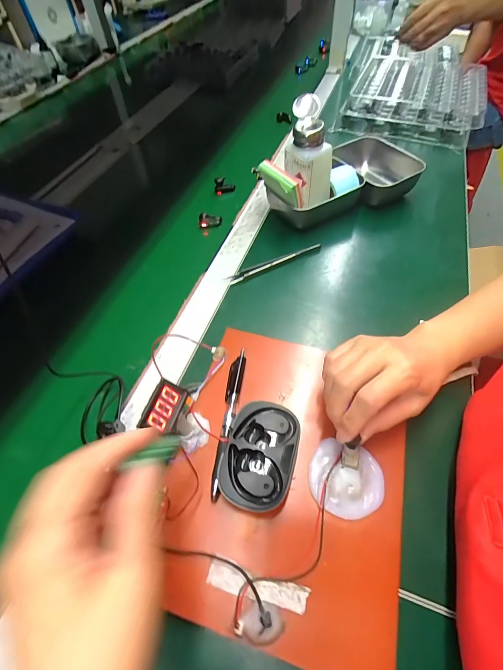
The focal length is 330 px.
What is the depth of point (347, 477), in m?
0.272
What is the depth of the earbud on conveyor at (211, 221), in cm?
51.7
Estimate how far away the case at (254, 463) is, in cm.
28.4
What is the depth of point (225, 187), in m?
0.558
